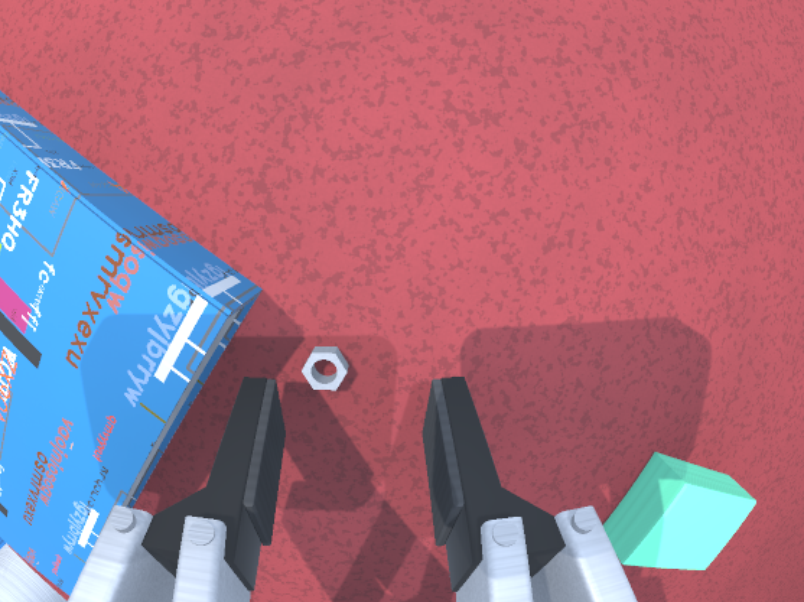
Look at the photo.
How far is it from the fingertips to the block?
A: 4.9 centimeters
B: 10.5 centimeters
B
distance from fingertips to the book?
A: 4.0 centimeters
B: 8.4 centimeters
B
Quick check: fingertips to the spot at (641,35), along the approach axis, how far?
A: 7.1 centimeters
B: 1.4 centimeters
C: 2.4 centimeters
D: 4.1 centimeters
D
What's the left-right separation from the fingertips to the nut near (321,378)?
left: 0.8 centimeters
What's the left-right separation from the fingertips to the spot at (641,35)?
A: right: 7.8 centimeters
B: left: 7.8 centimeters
A
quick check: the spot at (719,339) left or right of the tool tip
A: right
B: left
A
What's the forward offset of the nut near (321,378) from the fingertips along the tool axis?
0.8 centimeters
